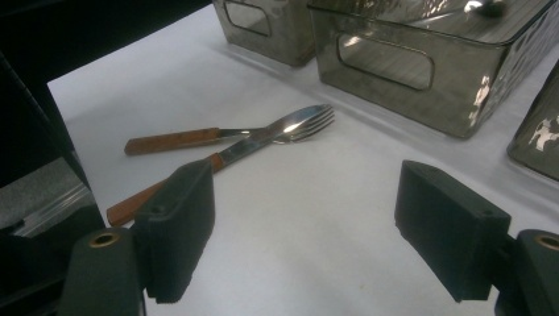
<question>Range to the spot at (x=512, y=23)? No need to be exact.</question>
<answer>0.29 m</answer>
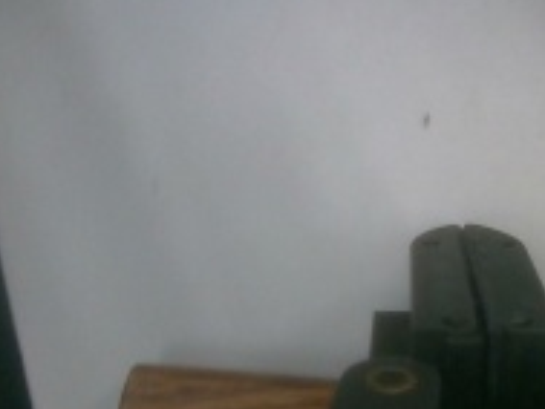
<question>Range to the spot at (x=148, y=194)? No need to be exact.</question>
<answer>0.13 m</answer>
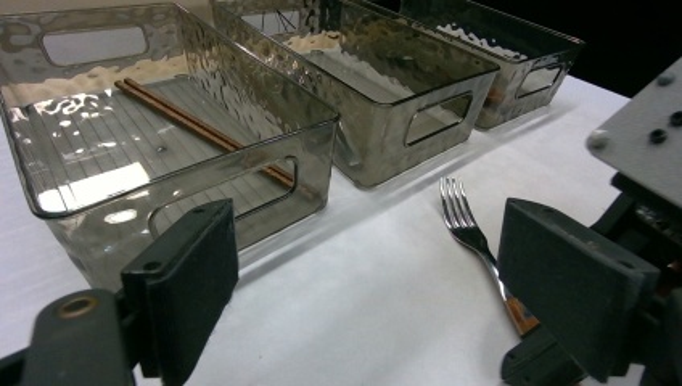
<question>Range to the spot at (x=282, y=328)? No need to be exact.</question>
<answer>0.19 m</answer>
